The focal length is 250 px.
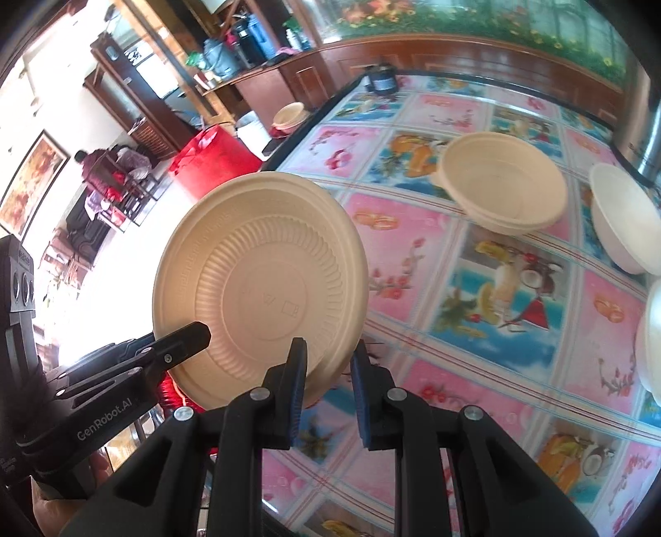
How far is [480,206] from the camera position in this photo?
0.230 meters

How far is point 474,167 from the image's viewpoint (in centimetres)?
23.8

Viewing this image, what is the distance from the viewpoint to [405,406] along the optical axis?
2.84 inches

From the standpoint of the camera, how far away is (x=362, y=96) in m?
0.421

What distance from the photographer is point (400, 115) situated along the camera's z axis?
1.139 ft

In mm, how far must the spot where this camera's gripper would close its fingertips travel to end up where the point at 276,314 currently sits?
53

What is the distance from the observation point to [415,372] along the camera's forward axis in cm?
19.1

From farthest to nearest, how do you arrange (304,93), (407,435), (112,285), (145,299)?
(112,285)
(145,299)
(304,93)
(407,435)

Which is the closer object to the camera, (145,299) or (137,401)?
(137,401)

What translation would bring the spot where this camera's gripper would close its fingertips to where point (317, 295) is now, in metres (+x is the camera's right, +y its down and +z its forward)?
(-0.008, -0.027, 0.030)

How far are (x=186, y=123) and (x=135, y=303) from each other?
270.4cm

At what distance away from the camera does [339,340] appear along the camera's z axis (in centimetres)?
11.0

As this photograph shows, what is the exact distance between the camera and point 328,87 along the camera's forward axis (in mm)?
1132

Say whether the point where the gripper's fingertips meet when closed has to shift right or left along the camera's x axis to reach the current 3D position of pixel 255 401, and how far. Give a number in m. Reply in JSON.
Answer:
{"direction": "left", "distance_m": 0.025}

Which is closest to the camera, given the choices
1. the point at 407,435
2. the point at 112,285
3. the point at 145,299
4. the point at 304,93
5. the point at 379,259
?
the point at 407,435

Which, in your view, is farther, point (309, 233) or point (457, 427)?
point (309, 233)

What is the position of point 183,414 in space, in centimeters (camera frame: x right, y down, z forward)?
(-4.7, 4.4, 6.5)

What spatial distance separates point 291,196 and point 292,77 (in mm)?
1394

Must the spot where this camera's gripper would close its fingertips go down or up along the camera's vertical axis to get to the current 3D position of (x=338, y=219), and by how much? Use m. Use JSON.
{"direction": "up", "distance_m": 0.065}

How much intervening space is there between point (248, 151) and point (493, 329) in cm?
73.1

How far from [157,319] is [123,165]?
10.714 feet

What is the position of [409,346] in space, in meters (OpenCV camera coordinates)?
(0.068, 0.056, 0.202)

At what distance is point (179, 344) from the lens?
0.130 m

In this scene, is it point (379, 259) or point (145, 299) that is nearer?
point (379, 259)

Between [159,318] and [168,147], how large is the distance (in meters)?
3.964

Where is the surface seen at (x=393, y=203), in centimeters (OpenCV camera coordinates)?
(7.4, -8.5, 27.1)

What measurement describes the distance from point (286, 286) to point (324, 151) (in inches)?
11.15
